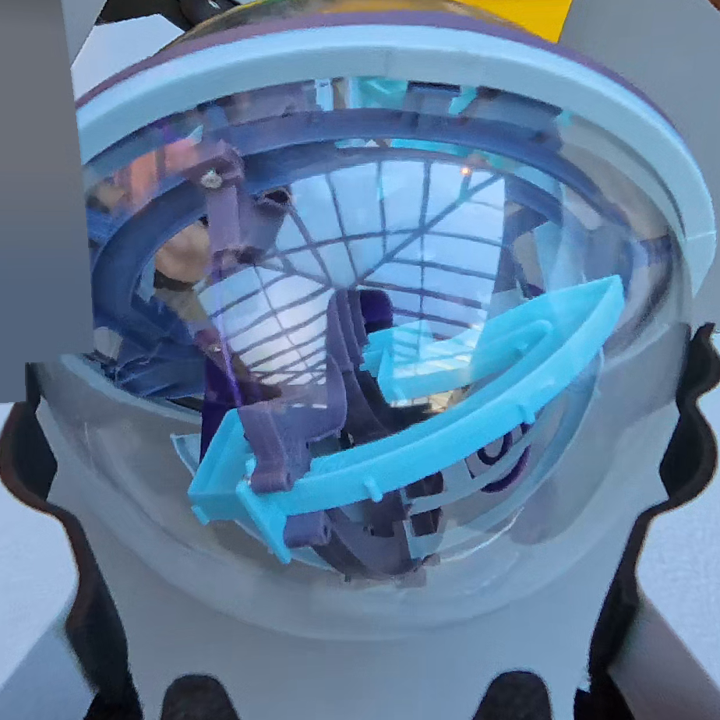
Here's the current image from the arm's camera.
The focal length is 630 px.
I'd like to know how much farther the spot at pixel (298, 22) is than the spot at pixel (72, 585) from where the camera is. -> 2.4 cm
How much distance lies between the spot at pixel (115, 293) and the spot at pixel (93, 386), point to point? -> 1.9 cm
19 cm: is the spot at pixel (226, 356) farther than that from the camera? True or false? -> False
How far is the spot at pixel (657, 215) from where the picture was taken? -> 11.1 cm
